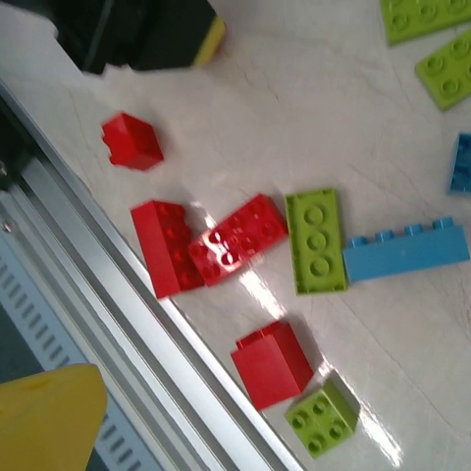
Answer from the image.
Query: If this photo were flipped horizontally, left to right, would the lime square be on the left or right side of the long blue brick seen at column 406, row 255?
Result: Right
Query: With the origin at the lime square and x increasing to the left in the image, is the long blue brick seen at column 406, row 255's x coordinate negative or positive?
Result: Negative
